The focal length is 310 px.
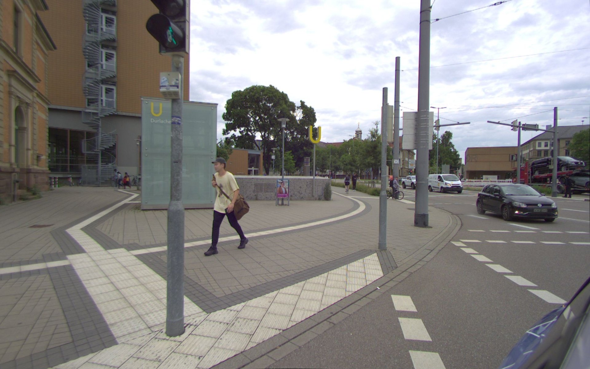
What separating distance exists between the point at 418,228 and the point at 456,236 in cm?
114

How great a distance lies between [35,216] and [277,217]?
789 centimetres

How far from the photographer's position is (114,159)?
3154 cm

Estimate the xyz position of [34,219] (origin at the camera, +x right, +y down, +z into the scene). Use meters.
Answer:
(-7.88, 1.15, 9.36)

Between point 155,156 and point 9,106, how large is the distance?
8.26m

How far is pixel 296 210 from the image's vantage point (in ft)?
41.4

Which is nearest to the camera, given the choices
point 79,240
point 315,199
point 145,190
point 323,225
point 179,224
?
point 79,240

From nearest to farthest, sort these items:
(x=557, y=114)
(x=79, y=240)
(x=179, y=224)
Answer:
(x=79, y=240) < (x=179, y=224) < (x=557, y=114)

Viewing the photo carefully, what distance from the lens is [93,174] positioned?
29085 millimetres

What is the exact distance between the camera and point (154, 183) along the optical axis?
1178 centimetres

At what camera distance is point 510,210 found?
38.8 ft

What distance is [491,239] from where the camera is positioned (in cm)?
795

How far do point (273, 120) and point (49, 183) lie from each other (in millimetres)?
39998

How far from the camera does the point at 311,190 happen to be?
18.7 m

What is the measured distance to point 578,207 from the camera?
16.6m

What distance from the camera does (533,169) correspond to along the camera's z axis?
36.2 m

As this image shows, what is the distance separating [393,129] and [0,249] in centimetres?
801

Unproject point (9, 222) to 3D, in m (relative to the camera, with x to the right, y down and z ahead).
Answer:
(-7.98, 1.13, 8.63)

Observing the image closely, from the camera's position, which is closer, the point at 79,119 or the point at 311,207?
the point at 311,207

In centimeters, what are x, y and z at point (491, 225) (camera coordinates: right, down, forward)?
(692, 147, 1054)

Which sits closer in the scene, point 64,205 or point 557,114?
point 64,205

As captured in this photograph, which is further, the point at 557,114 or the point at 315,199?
the point at 557,114

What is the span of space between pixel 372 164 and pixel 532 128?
13.7m
